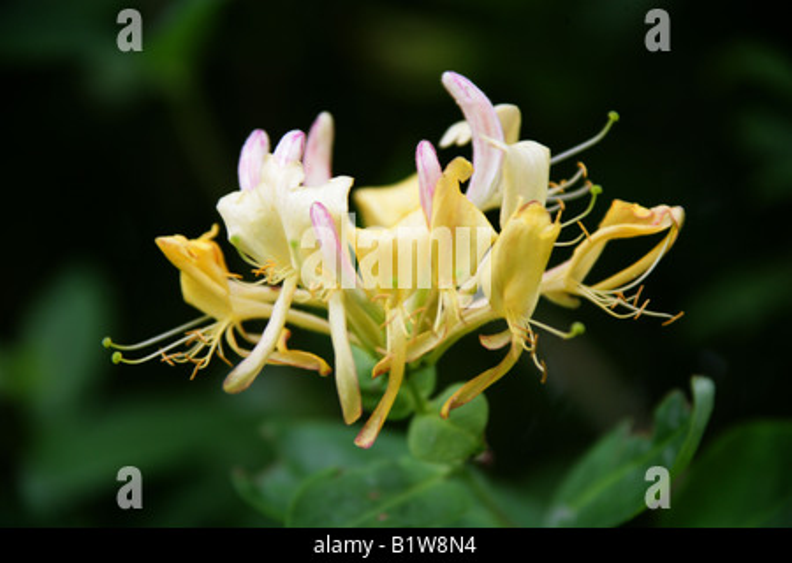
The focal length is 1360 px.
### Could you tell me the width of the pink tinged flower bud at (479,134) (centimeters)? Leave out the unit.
0.4

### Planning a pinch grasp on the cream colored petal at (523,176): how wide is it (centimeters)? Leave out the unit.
0.6

